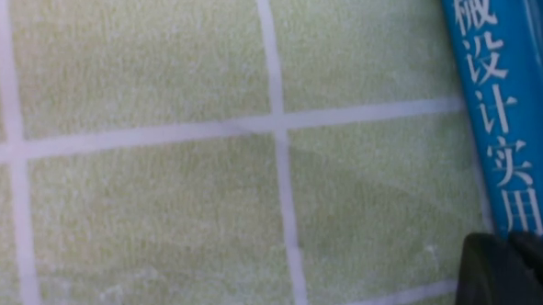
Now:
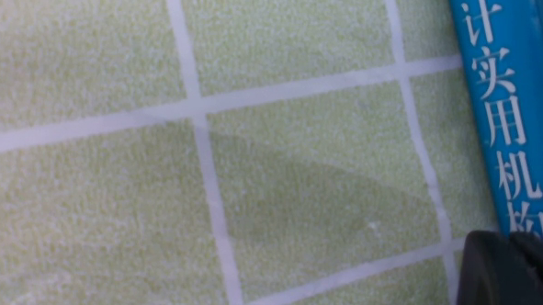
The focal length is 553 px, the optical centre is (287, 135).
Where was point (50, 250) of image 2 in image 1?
[141, 246]
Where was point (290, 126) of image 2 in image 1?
[362, 147]
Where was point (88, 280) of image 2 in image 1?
[172, 278]
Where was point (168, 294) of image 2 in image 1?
[242, 297]
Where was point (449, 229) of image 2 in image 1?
hidden
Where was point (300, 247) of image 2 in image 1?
[364, 264]
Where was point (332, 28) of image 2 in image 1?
[404, 59]
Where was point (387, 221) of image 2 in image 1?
[443, 246]
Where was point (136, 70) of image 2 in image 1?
[229, 83]
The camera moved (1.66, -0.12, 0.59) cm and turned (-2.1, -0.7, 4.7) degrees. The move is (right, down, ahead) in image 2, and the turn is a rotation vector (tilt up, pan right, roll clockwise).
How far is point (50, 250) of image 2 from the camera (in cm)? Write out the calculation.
Same point in image 1: (141, 246)
Lens distortion: small
Without the rotation = (141, 246) rotated by (2.1, 0.7, -4.7) degrees = (158, 236)
Parallax in x = 158 - 50 = 108 px
Pixels from centre = 158 - 287 = -129 px
Depth = (focal length * move right - pixels from centre * move ahead) / parallax = (553 * 1.66 - (-129) * 0.59) / 108 = (917.98 - (-76.11)) / 108 = 994.09 / 108 = 9.2 cm
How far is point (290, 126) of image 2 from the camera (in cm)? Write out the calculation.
Same point in image 1: (362, 147)
Lens distortion: small
Without the rotation = (362, 147) rotated by (2.1, 0.7, -4.7) degrees = (369, 120)
Parallax in x = 369 - 290 = 79 px
Pixels from centre = 369 - 287 = 82 px
Depth = (focal length * move right - pixels from centre * move ahead) / parallax = (553 * 1.66 - 82 * 0.59) / 79 = (917.98 - 48.38) / 79 = 869.6 / 79 = 11.0 cm
